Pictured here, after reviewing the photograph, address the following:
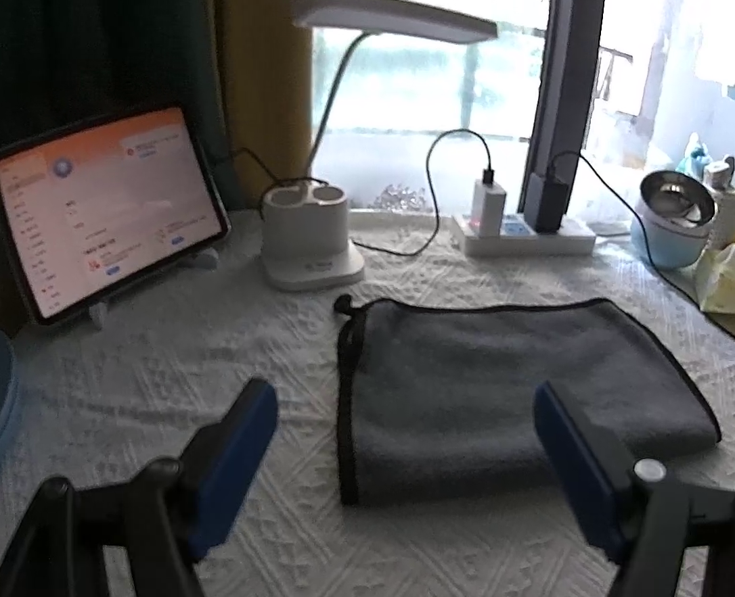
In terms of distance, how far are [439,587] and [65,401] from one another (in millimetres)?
297

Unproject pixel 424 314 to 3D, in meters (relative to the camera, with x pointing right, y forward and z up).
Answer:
(0.052, 0.373, -0.015)

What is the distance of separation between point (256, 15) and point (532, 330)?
0.441 meters

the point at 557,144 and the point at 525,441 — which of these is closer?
the point at 525,441

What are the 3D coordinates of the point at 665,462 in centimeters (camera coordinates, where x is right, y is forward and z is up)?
(21.6, 23.0, -12.5)

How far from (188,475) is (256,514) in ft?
0.560

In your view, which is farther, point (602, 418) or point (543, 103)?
point (543, 103)

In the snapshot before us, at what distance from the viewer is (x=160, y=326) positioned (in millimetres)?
347

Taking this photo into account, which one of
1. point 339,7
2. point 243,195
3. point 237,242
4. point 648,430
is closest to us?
point 339,7

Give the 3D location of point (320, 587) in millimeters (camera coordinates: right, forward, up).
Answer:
(-28, 182, -154)

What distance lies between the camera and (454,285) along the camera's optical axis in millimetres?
428

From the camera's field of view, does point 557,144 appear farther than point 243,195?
Yes

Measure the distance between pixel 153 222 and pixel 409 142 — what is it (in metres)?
0.402

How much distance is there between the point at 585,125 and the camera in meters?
0.573

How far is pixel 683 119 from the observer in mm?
612

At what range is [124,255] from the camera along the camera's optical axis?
0.367 metres

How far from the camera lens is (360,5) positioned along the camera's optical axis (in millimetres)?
196

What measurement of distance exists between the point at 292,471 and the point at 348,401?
0.214ft

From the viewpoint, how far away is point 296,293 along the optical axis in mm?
401

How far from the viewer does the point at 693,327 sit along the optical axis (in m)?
0.363

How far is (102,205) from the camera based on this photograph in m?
0.348

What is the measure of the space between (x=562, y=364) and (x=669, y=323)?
0.592ft

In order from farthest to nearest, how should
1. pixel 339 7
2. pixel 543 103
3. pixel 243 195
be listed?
1. pixel 543 103
2. pixel 243 195
3. pixel 339 7
